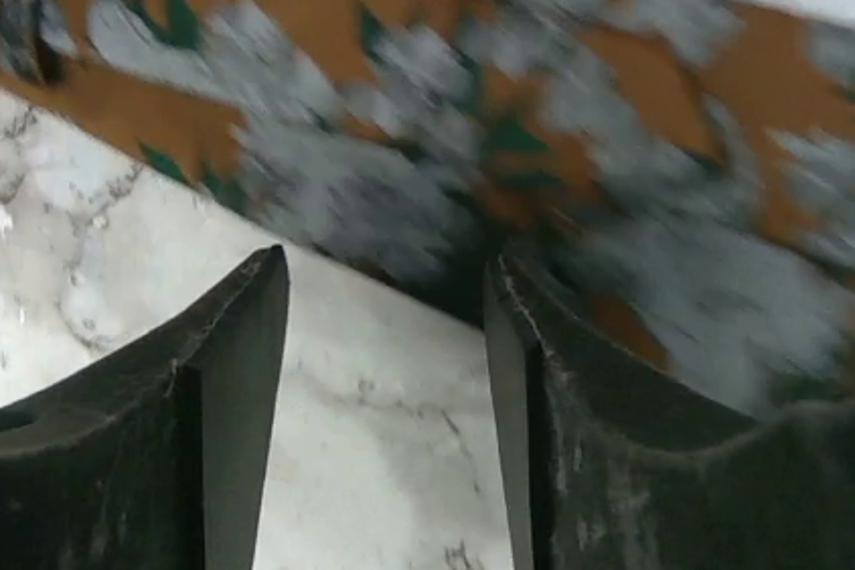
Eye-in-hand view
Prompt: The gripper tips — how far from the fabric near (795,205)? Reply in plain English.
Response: That's about 7.2 cm.

